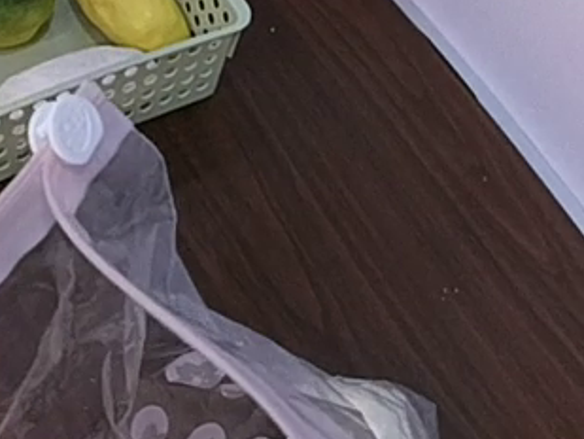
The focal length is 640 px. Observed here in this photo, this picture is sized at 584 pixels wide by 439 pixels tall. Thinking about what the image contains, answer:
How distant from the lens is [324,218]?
44.4cm

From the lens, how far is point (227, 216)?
1.399 feet

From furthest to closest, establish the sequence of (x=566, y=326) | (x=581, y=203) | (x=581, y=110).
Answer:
(x=581, y=203) → (x=581, y=110) → (x=566, y=326)

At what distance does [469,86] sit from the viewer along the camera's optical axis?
54.6 cm

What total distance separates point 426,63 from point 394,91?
2.05 inches

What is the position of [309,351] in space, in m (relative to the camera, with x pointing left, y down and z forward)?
(-0.010, 0.082, 0.398)

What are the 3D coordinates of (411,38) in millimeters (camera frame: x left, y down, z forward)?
(-104, -162, 551)

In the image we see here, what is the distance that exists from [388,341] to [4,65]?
1.103 ft

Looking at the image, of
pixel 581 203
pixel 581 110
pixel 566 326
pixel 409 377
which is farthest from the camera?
pixel 581 203

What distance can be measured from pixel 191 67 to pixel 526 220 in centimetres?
28.3

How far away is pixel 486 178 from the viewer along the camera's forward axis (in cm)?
49.9

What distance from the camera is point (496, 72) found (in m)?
0.553

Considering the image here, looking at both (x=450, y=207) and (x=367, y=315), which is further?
(x=450, y=207)

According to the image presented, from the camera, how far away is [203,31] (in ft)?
1.462

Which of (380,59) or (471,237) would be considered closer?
(471,237)

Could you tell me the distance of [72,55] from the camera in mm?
393

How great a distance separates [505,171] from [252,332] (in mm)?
259

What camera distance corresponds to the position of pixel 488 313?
1.450 ft

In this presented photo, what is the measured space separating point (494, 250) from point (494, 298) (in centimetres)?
3.9

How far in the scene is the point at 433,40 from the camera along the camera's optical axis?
1.876 ft

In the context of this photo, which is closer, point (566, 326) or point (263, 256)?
point (263, 256)

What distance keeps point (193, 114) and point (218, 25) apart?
0.220 ft

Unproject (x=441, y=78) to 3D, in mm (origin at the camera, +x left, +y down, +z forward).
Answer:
(-128, -123, 536)
